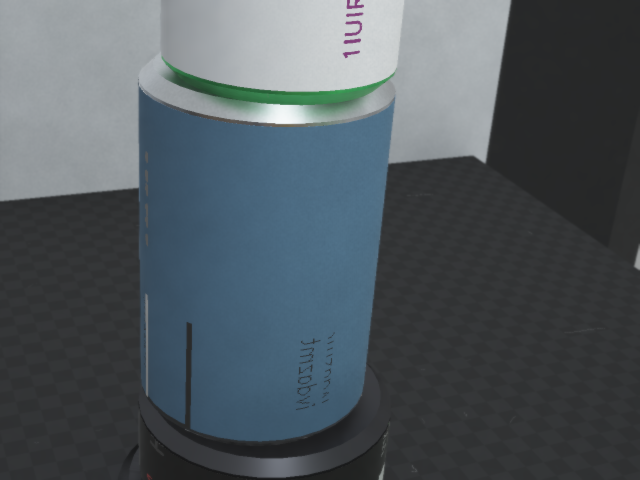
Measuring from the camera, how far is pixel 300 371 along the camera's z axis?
11.46 inches

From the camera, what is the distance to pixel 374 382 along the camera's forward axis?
1.116 feet

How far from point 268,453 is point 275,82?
117 mm

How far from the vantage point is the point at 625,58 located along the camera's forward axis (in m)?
1.812

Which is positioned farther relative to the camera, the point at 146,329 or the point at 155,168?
the point at 146,329

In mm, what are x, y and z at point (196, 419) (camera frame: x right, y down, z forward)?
(-37, 54, 299)

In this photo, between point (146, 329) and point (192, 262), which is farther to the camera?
point (146, 329)

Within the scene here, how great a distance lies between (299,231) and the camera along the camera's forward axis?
27.0 centimetres

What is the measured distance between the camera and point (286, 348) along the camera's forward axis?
28.6cm

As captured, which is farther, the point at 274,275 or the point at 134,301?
the point at 134,301

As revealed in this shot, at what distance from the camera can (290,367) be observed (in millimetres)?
289

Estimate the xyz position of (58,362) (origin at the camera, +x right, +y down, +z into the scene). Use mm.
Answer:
(-121, 57, 460)

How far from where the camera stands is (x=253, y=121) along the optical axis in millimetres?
254

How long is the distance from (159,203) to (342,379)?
3.10 inches

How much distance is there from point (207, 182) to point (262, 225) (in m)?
0.019

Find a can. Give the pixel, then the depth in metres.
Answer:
[257, 257], 0.271 metres

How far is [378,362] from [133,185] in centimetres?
24.1

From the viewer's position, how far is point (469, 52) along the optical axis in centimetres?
70.4
